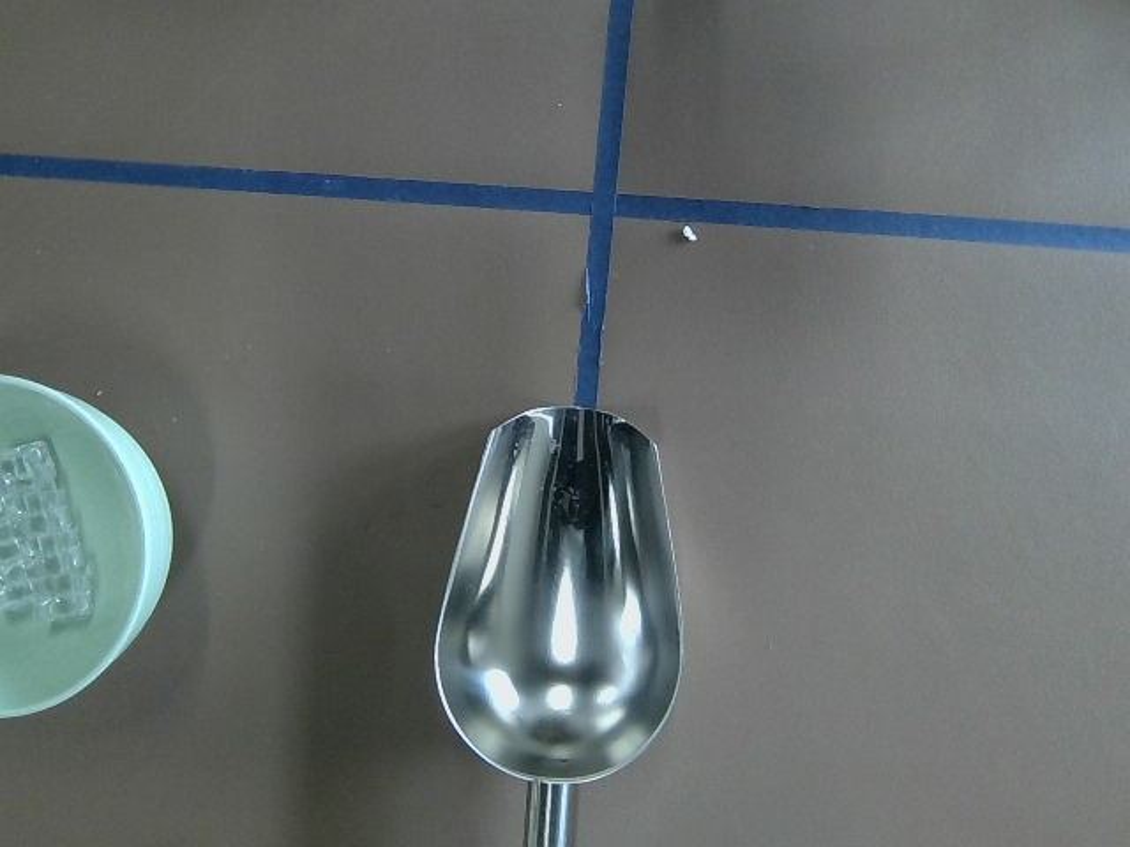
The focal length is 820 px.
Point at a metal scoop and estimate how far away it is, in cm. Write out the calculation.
Position in the image: (558, 639)
Opposite edges: (438, 627), (680, 627)
Span in the image = 680 - 438 = 242 px
Actual span ~ 9.7 cm
Depth = focal length * actual span / span in the image = 820 * 9.7 / 242 = 32.9 cm
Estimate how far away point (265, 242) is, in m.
0.36
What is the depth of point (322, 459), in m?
0.37
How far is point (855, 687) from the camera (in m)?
0.35
